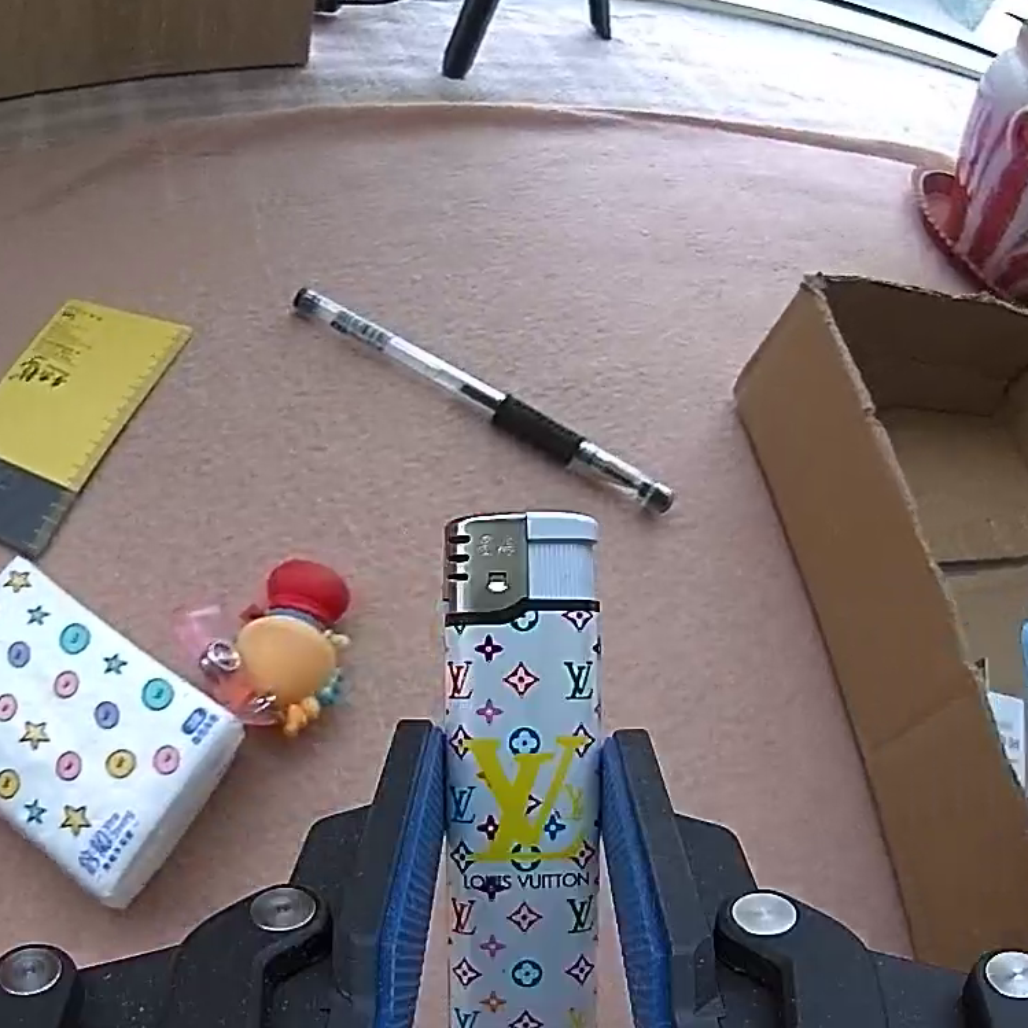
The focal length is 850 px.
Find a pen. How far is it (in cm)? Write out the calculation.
Location: (485, 400)
Opposite edges: (297, 294), (671, 507)
Size in the image = √((671 − 297)² + (507 − 294)²) = 430 px
Actual size ≈ 14.9 cm
Distance = focal length × actual size / size in the image = 850 × 14.9 / 430 = 29.5 cm
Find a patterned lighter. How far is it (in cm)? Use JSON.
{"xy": [522, 772], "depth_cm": 11.3}
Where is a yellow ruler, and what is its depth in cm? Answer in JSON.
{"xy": [59, 420], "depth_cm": 23.6}
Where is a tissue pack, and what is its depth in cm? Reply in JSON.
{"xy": [66, 730], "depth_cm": 16.7}
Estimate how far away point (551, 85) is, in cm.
43.0
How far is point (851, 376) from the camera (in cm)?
24.8
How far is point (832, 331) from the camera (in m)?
0.257
